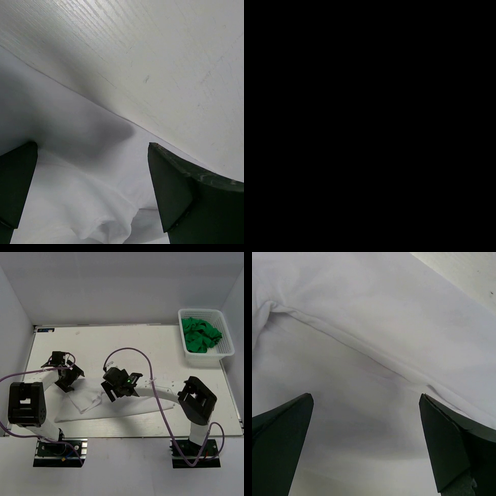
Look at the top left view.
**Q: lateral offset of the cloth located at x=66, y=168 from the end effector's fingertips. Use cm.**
Left: 2.2 cm.

